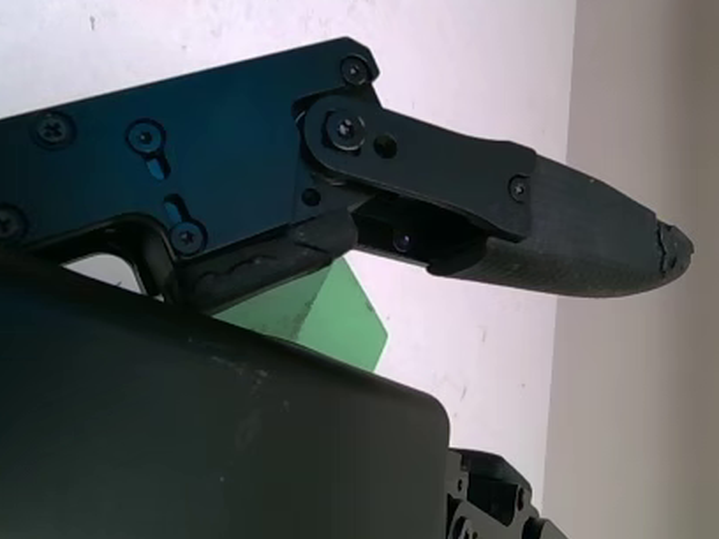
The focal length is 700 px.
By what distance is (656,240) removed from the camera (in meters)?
0.112

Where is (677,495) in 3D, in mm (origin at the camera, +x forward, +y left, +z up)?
(529, -245, -174)

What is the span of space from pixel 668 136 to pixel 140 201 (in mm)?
645

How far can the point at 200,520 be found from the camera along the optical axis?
0.218 ft

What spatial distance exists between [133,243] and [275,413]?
0.028 metres

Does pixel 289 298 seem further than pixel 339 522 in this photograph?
Yes

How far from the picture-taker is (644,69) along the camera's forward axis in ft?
2.179

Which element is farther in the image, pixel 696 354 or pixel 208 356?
pixel 696 354

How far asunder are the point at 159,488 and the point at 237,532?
0.010 m

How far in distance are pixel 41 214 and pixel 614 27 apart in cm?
73.2

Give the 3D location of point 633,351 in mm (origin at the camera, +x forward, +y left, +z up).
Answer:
(577, -231, -69)

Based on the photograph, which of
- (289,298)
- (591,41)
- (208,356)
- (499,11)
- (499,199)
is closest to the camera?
(208,356)

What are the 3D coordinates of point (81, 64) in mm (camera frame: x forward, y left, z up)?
(182, 73, 54)

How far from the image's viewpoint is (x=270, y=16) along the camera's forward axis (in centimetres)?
25.4

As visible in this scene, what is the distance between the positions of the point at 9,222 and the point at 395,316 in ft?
0.910

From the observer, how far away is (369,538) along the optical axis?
8.4 centimetres

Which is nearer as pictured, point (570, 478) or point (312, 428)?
point (312, 428)

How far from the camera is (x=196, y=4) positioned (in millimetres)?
219

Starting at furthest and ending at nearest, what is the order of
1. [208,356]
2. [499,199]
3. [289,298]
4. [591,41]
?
1. [591,41]
2. [289,298]
3. [499,199]
4. [208,356]

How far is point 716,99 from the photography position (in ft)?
2.045

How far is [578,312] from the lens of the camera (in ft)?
1.981

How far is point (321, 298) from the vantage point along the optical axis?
0.700 ft

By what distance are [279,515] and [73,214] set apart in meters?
0.039
